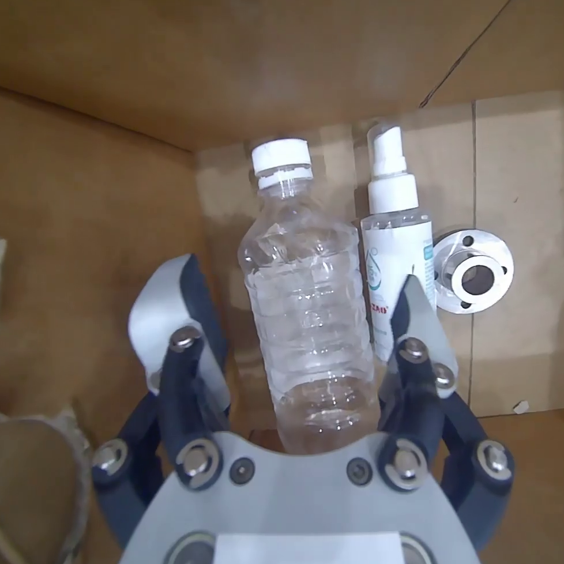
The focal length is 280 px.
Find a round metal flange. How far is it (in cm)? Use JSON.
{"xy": [473, 264], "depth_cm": 15.7}
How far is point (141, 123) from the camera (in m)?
0.12
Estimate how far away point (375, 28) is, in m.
0.08
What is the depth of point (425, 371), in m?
0.08
